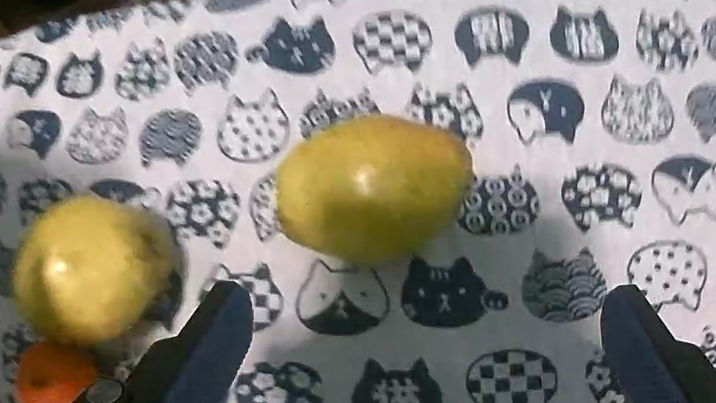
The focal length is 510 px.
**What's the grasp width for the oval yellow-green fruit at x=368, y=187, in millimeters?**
73

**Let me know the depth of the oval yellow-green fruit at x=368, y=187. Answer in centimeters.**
18.7

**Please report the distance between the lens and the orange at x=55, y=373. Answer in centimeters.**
16.2

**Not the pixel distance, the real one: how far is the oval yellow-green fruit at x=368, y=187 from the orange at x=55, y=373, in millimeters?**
166

